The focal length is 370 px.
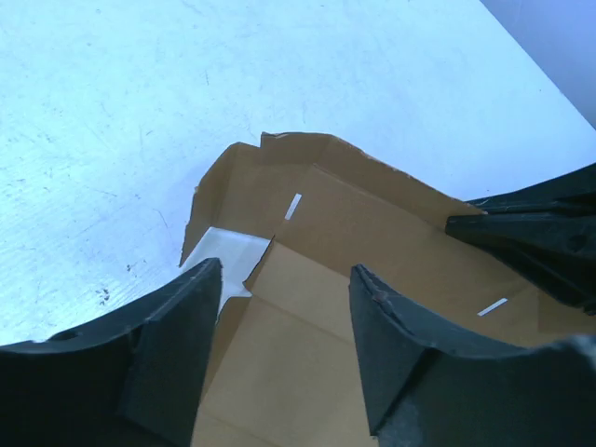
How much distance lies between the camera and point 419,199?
232 millimetres

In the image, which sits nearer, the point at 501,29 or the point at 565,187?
the point at 565,187

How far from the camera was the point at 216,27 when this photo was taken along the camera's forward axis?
367 mm

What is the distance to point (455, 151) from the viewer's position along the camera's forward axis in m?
0.426

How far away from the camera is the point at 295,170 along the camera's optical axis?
245mm

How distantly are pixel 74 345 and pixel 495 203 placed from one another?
8.66 inches

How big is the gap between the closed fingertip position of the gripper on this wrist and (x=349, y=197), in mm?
114

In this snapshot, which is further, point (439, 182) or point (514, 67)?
point (514, 67)

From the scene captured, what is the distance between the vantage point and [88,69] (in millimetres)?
311

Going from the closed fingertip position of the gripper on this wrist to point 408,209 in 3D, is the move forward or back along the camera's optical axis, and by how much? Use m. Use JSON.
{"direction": "forward", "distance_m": 0.092}

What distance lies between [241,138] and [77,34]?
16.6 centimetres

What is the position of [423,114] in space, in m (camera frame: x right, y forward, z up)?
(0.149, 0.427, 0.133)

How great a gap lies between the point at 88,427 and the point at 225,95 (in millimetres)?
328

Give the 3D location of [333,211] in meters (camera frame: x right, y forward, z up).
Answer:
(0.027, 0.263, 0.011)

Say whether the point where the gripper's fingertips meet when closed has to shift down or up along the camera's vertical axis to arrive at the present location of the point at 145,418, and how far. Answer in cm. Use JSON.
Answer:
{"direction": "down", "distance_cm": 2.4}

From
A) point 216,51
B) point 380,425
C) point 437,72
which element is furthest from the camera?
point 437,72

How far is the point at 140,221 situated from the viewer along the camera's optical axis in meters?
0.288

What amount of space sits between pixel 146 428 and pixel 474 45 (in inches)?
23.06

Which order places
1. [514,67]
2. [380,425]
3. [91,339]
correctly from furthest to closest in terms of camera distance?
[514,67]
[380,425]
[91,339]

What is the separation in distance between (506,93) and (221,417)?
51.9 centimetres

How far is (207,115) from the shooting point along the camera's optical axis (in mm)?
334

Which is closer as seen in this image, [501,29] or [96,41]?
[96,41]

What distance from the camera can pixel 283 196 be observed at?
0.874 feet

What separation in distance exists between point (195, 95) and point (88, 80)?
0.088 metres

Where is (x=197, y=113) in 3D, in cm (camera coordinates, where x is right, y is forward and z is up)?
(-8.9, 33.2, 10.4)

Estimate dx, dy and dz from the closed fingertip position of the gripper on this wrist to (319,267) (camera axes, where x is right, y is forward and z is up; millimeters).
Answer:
(26, 170, -18)

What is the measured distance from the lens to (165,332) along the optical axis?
88mm
